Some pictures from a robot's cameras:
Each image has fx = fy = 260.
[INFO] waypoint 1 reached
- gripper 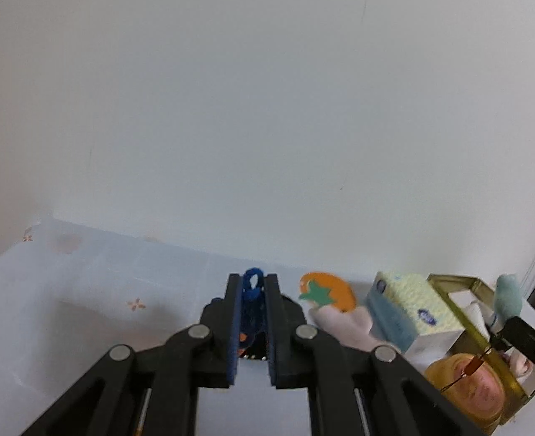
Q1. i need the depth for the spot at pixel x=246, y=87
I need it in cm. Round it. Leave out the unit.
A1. 30

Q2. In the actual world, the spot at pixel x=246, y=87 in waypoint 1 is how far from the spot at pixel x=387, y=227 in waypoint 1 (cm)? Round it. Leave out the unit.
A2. 30

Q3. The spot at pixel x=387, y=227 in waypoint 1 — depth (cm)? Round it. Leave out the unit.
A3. 40

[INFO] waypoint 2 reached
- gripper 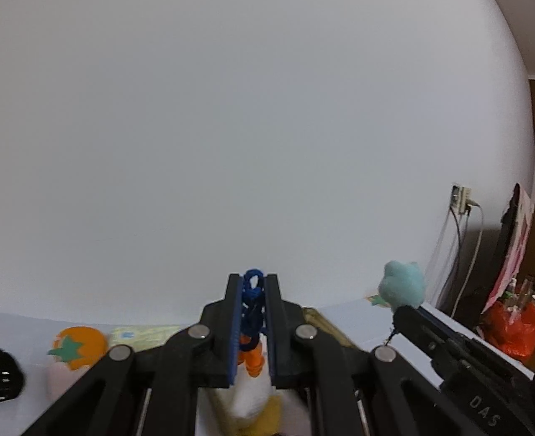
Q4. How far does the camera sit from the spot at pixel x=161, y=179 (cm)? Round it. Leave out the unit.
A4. 30

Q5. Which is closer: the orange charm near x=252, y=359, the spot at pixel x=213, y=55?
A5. orange charm near x=252, y=359

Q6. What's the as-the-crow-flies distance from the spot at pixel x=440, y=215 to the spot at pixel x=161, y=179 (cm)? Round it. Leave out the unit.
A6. 69

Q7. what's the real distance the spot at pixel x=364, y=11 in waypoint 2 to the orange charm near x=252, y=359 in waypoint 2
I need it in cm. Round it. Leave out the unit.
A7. 51

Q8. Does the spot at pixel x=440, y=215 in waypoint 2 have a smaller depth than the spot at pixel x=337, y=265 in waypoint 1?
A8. No.

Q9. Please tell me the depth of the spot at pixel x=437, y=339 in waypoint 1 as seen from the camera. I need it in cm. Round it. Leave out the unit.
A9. 23

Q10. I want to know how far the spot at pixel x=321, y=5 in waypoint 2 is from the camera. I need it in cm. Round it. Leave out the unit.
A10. 29

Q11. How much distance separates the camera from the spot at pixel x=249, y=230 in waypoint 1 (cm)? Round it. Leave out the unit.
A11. 38

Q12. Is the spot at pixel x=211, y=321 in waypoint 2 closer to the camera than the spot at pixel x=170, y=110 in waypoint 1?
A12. Yes.

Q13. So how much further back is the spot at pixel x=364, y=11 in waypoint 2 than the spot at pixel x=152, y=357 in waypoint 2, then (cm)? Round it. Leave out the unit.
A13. 24

